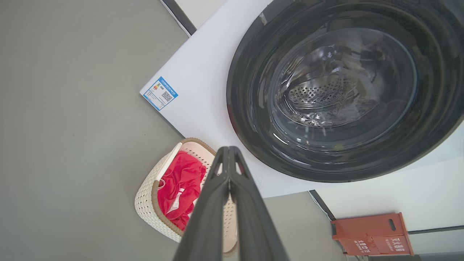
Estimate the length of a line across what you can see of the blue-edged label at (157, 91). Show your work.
Physical span ≈ 6.8 cm
Endpoints: (151, 85), (168, 102)
Apparent span = √((168 − 151)² + (102 − 85)²) = 24 px
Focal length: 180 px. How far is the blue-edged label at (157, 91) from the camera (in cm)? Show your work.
Distance from the camera = focal length × physical span / apparent span = 180 × 6.8 / 24 = 51.0 cm
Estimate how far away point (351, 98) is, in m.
0.42
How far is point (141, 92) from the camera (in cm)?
54.9
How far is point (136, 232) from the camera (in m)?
0.42
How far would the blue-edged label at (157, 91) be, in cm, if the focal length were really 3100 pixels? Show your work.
Distance from the camera = focal length × physical span / apparent span = 3100 × 6.8 / 24 = 878.3 cm
